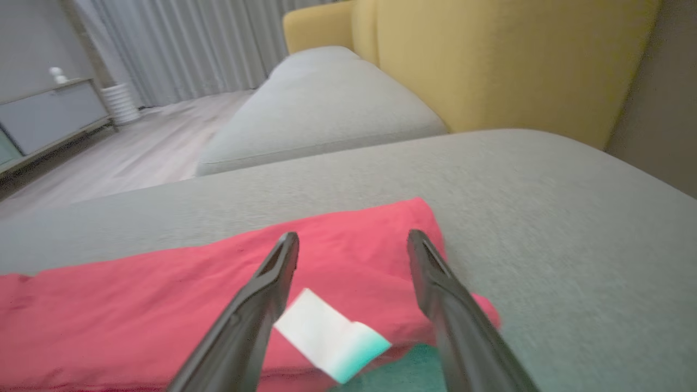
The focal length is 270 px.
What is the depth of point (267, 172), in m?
0.35
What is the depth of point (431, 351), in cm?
14.3
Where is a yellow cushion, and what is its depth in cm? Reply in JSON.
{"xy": [364, 23], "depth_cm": 151.2}
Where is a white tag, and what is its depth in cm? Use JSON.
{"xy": [337, 342], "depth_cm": 12.7}
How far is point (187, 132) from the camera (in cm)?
206.0
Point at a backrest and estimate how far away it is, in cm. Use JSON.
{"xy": [512, 63], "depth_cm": 43.7}
